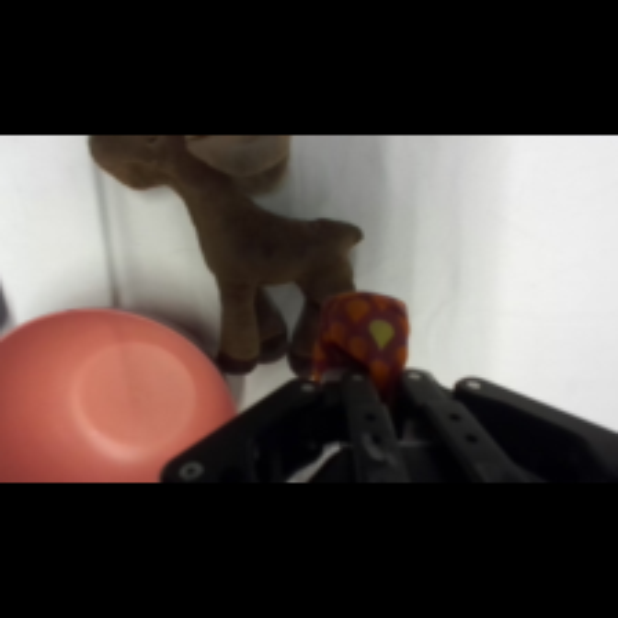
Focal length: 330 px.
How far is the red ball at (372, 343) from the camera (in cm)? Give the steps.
True span ≈ 3.8 cm
Opposite edges: (318, 327), (405, 354)
Span in the image = sqrt((405 - 318)^2 + (354 - 327)^2) = 91 px
Distance = focal length * true span / span in the image = 330 * 3.8 / 91 = 13.8 cm
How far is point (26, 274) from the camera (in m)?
0.250
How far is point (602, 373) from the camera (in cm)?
32.4
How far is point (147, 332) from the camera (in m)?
0.253
